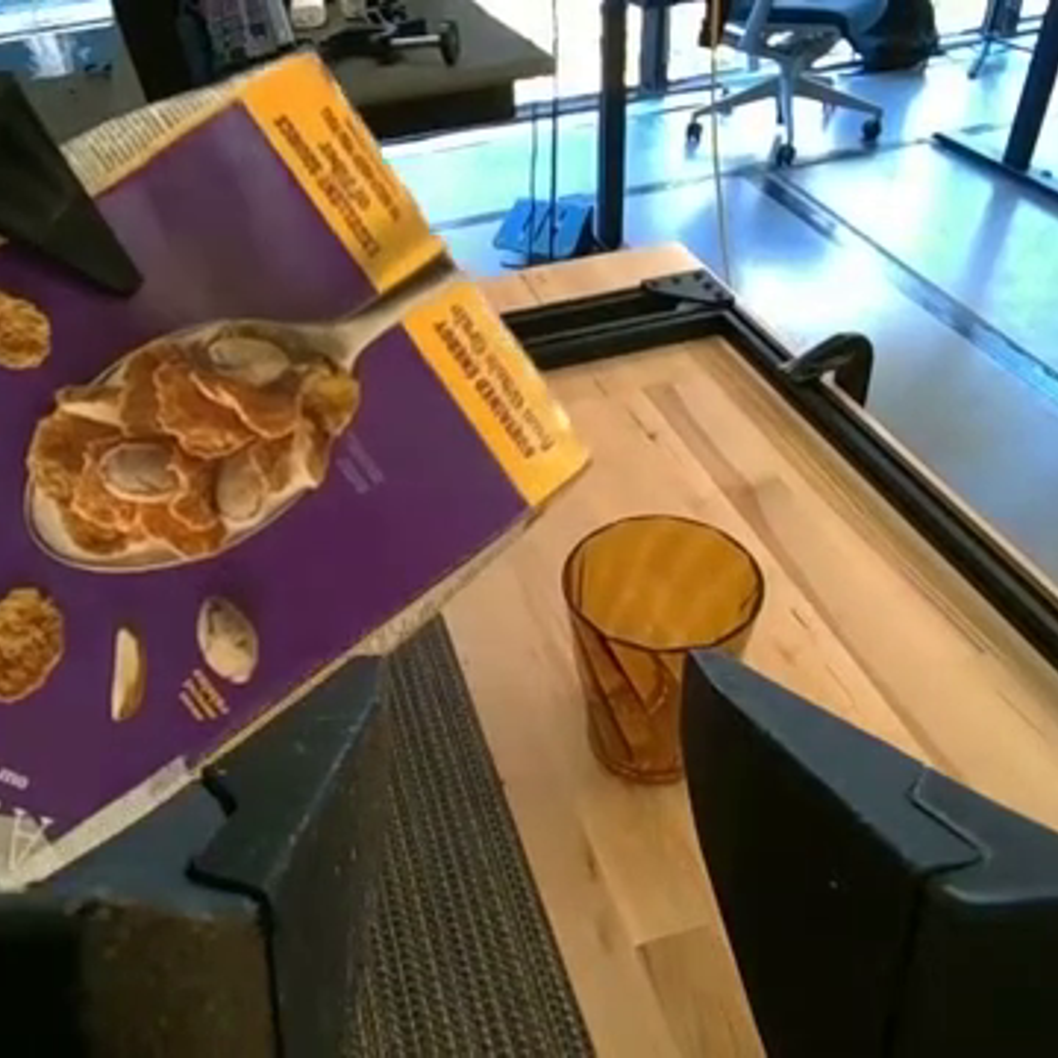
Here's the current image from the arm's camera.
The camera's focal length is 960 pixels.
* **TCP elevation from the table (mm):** 335
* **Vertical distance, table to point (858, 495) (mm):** 0
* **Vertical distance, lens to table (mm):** 421
